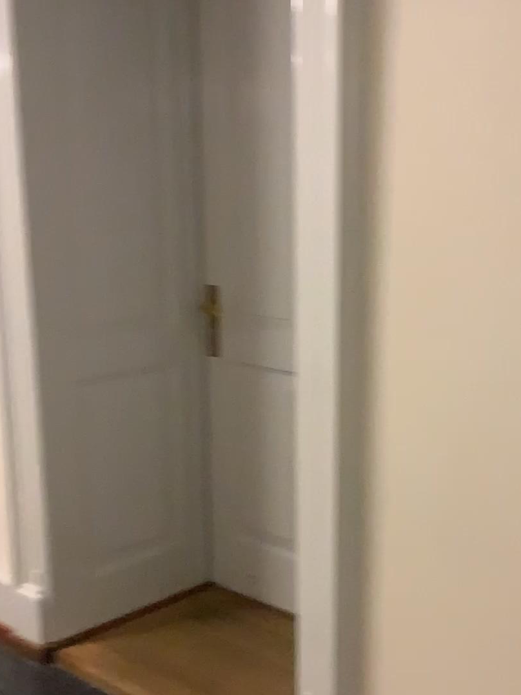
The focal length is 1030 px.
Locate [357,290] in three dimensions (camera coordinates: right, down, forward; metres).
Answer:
(0.20, -0.11, 2.06)

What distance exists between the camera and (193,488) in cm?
347

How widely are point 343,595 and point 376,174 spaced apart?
90cm

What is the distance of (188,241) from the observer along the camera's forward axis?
11.0 ft

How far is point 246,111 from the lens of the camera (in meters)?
3.00

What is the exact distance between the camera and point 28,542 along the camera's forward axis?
3.05m

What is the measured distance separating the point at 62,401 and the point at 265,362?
24.0 inches

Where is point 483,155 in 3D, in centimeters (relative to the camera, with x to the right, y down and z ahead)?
(41, -35, 187)

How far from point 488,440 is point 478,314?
0.24 meters

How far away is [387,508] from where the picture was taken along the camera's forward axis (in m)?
2.11

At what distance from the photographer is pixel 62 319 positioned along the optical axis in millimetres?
3047

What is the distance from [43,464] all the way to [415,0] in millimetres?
1733

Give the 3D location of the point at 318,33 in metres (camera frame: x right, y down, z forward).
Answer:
(0.11, -0.59, 1.98)

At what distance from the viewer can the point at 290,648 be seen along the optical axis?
2.97 m

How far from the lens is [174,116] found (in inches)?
128

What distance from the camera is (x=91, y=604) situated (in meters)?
3.25
